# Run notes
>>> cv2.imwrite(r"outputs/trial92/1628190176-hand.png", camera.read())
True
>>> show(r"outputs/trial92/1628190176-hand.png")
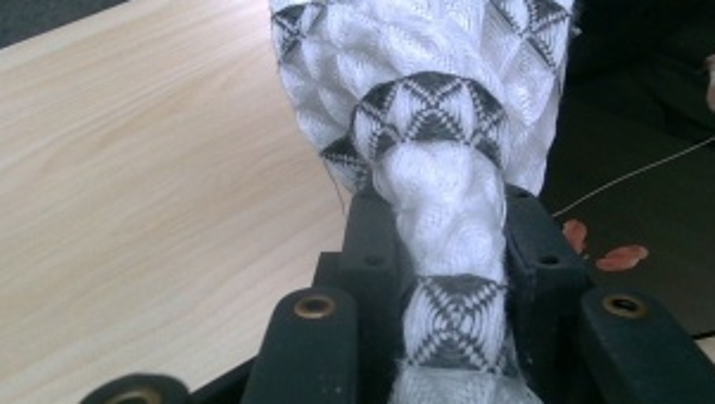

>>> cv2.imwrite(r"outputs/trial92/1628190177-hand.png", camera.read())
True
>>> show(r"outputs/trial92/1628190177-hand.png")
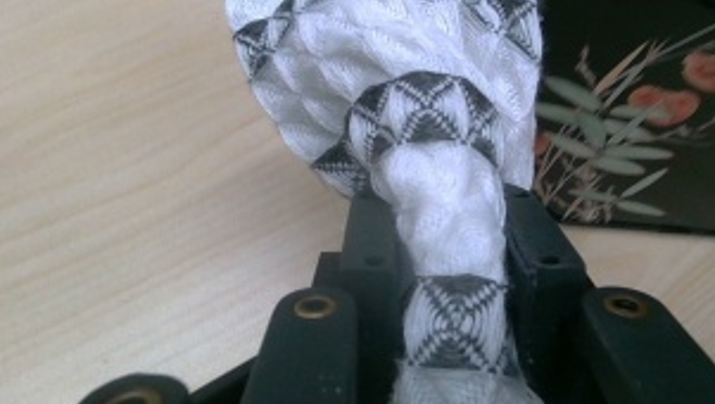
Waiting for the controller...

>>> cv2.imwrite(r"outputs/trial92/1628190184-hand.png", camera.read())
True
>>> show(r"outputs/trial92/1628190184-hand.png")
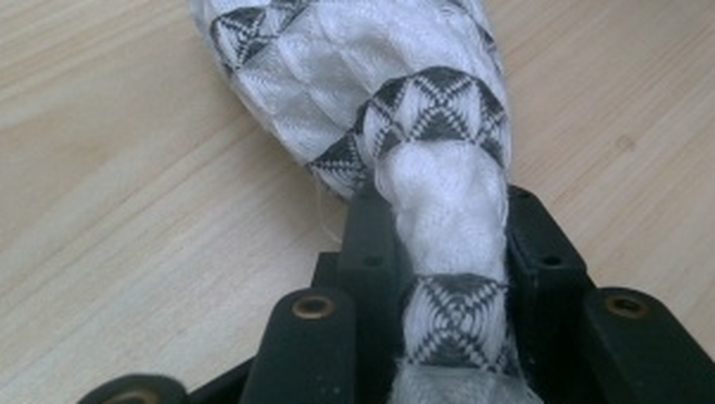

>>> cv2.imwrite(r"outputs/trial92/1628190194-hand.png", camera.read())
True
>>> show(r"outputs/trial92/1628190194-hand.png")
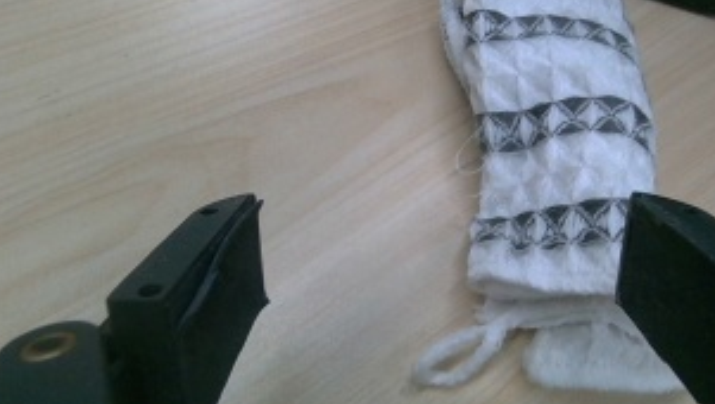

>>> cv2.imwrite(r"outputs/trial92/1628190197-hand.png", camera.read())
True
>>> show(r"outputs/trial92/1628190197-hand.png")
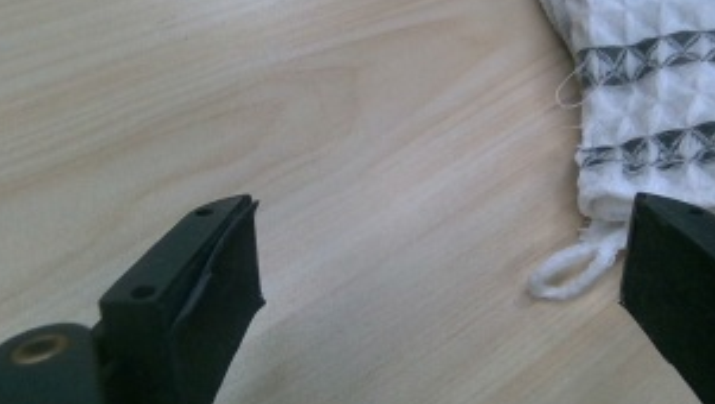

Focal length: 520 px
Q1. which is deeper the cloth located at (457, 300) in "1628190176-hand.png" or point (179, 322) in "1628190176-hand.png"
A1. point (179, 322) in "1628190176-hand.png"

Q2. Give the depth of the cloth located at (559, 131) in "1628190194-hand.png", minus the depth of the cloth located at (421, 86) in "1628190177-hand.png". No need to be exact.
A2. 7 cm

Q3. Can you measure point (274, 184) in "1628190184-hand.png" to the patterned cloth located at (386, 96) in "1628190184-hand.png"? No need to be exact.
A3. 6 cm

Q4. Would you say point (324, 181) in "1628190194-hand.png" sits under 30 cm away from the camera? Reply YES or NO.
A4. YES

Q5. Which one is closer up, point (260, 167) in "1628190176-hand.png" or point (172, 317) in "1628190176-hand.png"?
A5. point (172, 317) in "1628190176-hand.png"

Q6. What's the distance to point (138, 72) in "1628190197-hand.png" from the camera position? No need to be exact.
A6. 17 cm

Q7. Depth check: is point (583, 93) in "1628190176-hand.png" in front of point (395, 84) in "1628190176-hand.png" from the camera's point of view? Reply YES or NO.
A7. NO

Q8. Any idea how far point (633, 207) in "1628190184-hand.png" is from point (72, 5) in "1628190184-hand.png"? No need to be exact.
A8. 17 cm

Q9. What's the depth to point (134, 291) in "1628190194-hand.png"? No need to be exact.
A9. 7 cm

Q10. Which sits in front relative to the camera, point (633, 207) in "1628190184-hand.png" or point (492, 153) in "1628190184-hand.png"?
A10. point (492, 153) in "1628190184-hand.png"

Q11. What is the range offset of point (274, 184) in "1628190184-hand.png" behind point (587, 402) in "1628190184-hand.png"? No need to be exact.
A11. 7 cm

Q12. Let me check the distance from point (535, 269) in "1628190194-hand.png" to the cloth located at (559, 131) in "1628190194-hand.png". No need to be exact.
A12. 4 cm

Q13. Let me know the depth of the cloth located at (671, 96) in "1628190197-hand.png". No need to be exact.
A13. 15 cm

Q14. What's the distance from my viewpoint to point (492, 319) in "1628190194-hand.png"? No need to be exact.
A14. 15 cm

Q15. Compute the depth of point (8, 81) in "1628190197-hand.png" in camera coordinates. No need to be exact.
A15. 16 cm

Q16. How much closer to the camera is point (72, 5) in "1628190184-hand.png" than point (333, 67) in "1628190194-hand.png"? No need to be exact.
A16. 4 cm

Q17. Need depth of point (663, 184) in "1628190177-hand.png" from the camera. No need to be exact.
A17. 17 cm

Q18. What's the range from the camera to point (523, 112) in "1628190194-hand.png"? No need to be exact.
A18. 16 cm

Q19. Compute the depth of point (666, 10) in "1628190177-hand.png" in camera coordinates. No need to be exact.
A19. 11 cm

